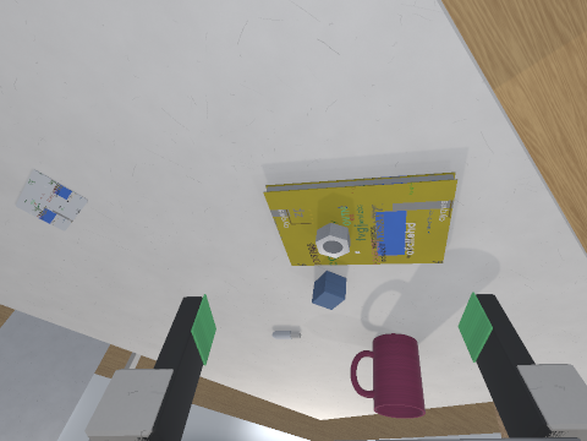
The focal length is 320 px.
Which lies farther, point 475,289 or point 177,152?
point 475,289

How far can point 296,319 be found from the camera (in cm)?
50.9

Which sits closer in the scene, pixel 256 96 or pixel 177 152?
pixel 256 96

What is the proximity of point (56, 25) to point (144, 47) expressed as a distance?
0.196 feet

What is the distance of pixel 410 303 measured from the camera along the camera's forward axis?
1.399 feet

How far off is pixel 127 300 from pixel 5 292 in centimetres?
22.3

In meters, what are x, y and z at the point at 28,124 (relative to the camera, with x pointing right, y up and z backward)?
(-0.234, 0.085, -0.304)

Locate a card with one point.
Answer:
(50, 201)

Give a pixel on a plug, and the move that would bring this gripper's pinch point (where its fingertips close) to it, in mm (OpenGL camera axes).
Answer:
(286, 335), offset (-30, -153, -400)

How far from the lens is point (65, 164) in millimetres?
334

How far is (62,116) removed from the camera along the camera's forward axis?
0.292 meters

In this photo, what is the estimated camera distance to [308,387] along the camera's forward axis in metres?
0.762

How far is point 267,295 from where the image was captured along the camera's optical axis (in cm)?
46.7

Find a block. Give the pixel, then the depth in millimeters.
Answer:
[329, 290], 381 millimeters

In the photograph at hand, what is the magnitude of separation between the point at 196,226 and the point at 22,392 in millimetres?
1897

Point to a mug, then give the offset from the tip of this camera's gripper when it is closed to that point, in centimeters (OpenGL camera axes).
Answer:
(393, 376), offset (12.7, -18.9, -32.0)

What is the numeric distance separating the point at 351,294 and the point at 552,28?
90.7 centimetres

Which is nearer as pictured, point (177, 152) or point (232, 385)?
point (177, 152)

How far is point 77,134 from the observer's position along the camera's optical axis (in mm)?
303

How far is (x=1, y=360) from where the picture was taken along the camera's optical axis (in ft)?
5.349

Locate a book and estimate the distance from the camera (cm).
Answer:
(369, 217), 30.5 cm

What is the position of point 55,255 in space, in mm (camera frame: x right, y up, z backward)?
(-326, -48, -469)

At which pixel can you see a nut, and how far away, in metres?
(332, 246), 0.333 metres
